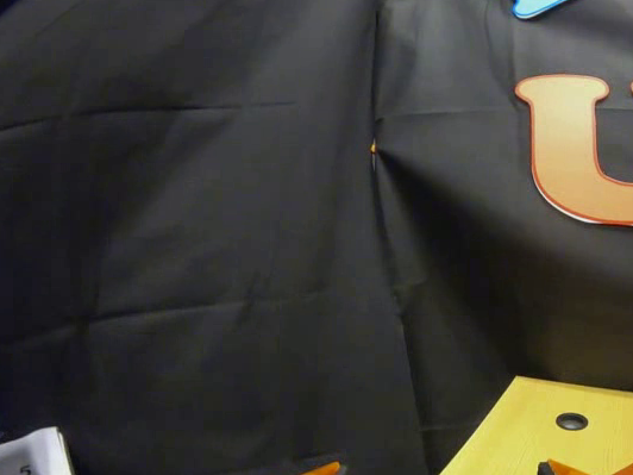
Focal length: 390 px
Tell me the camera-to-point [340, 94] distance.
approximately 70.1 cm
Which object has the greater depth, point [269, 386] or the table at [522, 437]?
point [269, 386]
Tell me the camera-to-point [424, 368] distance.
approximately 69.0 cm
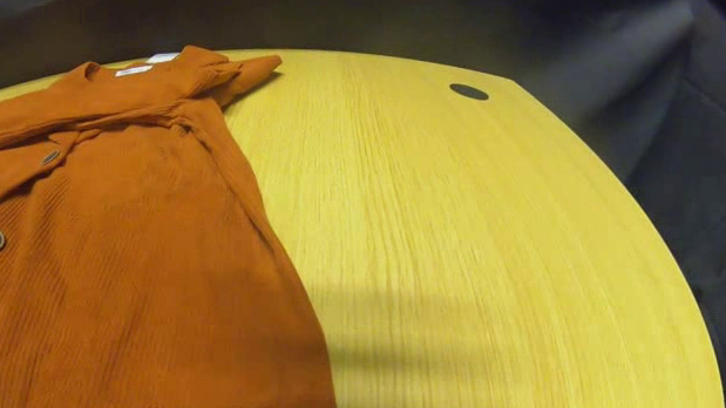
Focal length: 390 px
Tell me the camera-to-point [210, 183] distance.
approximately 24.1 cm
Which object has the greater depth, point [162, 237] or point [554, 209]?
point [554, 209]
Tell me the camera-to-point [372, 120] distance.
approximately 38.5 cm
